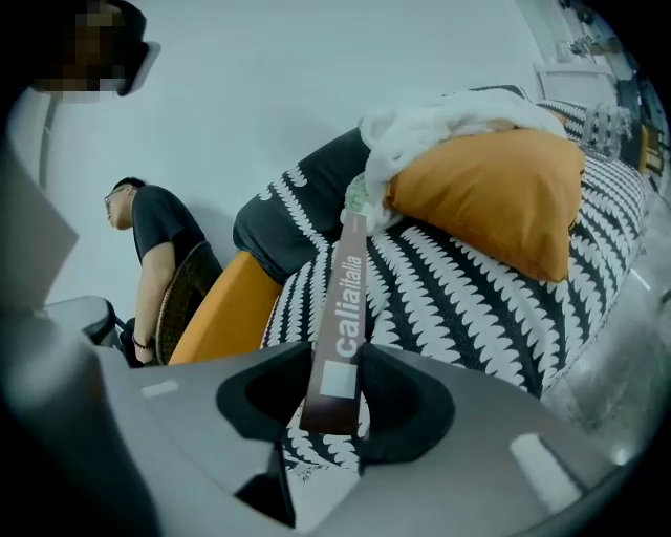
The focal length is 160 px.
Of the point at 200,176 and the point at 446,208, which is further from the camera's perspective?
the point at 200,176

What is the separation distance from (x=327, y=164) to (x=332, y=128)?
0.13 m

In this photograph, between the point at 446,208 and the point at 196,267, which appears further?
the point at 196,267

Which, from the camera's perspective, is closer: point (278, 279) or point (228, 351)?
point (228, 351)

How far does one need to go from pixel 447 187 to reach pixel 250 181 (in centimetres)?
56.1

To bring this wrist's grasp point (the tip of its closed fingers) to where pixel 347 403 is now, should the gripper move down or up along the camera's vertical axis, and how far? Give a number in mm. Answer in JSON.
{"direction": "down", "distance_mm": 24}

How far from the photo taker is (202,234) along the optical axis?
432 millimetres

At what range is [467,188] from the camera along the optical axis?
19.6cm

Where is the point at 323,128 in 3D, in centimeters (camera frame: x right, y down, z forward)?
(-4.2, -42.4, 39.7)

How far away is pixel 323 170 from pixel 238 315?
17.35 inches

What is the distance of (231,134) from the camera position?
1.196 feet

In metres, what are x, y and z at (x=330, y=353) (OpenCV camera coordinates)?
(-0.004, 0.056, 0.093)

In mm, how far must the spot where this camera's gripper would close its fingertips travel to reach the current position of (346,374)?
28

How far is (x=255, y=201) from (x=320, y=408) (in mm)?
559

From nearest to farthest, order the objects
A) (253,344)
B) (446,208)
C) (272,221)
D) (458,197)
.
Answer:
(458,197) → (446,208) → (253,344) → (272,221)

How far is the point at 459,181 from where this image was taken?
0.21 m

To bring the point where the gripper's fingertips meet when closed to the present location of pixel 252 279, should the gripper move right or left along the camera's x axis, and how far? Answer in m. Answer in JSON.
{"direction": "left", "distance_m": 0.234}

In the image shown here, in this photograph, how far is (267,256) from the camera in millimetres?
497

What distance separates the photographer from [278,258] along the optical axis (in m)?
0.50

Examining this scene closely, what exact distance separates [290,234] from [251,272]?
0.546 ft

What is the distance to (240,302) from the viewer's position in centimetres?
34.4

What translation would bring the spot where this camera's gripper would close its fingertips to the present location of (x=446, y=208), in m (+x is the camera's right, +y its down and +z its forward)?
(0.200, -0.157, 0.134)

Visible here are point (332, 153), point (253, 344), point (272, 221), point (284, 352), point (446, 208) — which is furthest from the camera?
point (272, 221)

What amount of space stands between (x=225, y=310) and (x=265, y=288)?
15.7 cm

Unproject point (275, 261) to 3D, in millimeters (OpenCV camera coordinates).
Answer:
(-204, -16, 503)

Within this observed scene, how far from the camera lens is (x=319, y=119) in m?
0.38

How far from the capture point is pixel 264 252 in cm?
49.4
